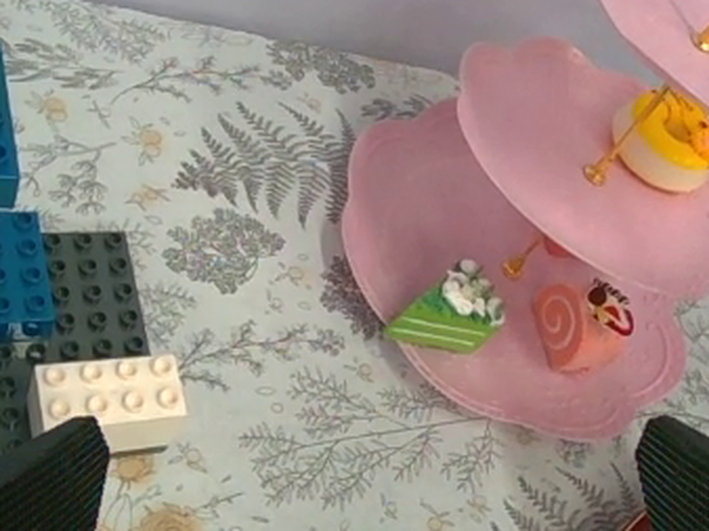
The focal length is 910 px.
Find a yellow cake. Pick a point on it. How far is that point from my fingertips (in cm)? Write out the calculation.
Where the fingertips would meet: at (375, 427), depth ≈ 14.9 cm
Yellow cake: at (670, 147), depth ≈ 54.2 cm
Ahead = object depth - fingertip depth = 54.2 - 14.9 = 39.3 cm
Right of the fingertips ≈ 17.1 cm
Down from the fingertips ≈ -11.8 cm
Total distance = √(ahead² + right² + down²) = √(39.3² + 17.1² + (-11.8)²) = 44.5 cm
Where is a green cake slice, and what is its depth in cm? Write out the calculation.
Position in the image: (454, 315)
Edge pixels: (421, 345), (492, 284)
Apparent span = √((492 - 421)² + (345 - 284)²) = 94 px
Real span ≈ 5.7 cm
Distance = focal length × real span / apparent span = 910 × 5.7 / 94 = 55.2 cm
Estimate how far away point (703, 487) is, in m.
0.122
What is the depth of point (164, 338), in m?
0.485
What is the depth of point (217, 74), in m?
0.599
